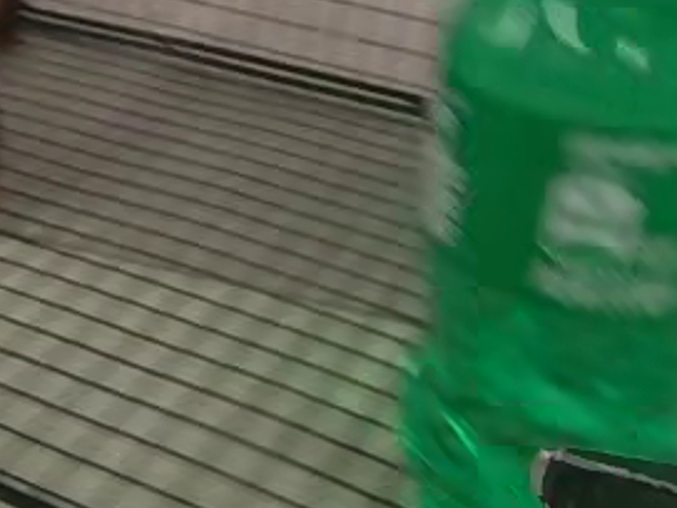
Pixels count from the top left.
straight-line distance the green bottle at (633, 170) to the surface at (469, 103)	2.6 cm.
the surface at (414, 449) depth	20.0 cm.
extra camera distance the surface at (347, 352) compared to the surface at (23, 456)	5.6 cm.
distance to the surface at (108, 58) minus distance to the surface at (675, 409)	23.4 cm.
